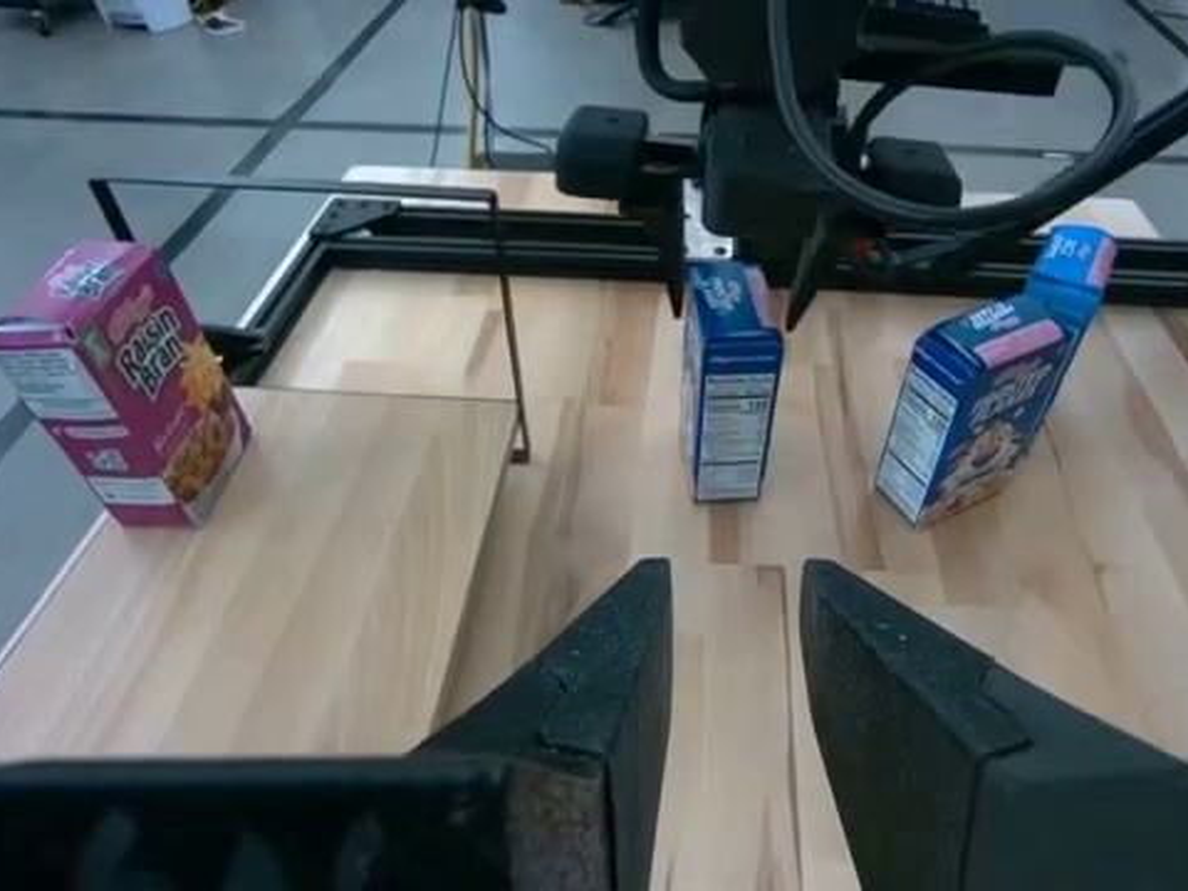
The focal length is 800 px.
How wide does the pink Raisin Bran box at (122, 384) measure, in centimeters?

8.0 cm

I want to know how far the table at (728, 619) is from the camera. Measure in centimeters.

42.5 cm

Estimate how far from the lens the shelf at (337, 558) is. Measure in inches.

15.5 in

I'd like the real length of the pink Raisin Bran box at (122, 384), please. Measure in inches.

5.1 in

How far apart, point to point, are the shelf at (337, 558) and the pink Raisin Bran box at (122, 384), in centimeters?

12.1 cm

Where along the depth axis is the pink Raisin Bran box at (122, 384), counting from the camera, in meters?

0.348 m

